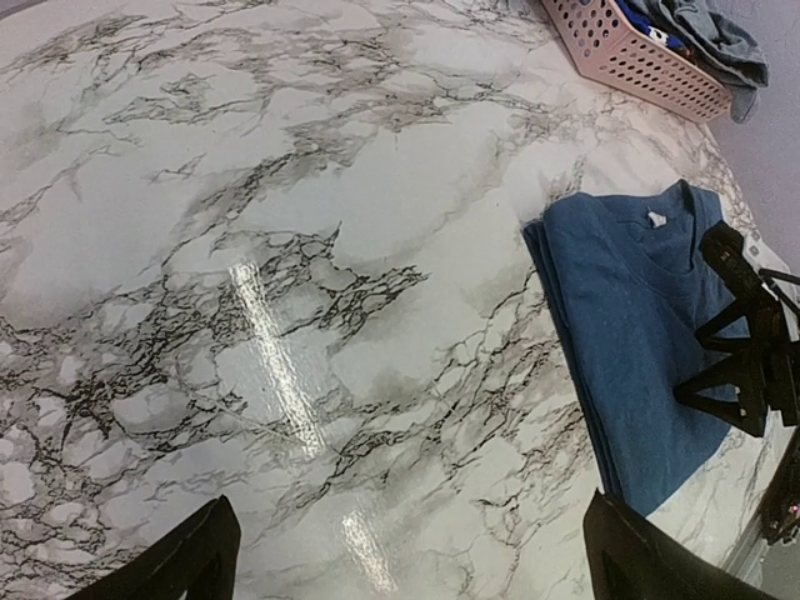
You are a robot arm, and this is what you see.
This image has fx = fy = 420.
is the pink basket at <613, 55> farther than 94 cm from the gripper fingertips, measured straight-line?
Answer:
no
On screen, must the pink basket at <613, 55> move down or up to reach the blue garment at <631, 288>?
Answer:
down
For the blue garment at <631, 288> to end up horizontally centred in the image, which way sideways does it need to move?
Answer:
left
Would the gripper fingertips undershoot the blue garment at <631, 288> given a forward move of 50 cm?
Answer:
no
